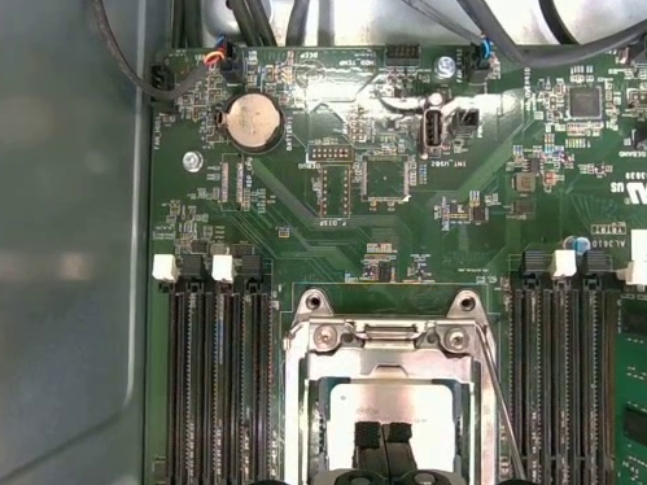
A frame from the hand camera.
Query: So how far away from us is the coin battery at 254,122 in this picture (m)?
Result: 0.189 m
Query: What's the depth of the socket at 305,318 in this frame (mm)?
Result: 187 mm
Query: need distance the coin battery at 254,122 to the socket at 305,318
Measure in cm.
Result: 7.3 cm
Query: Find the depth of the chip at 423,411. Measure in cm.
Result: 17.5 cm
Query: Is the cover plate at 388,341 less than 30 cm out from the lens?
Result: yes
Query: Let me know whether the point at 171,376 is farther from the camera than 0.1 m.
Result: yes
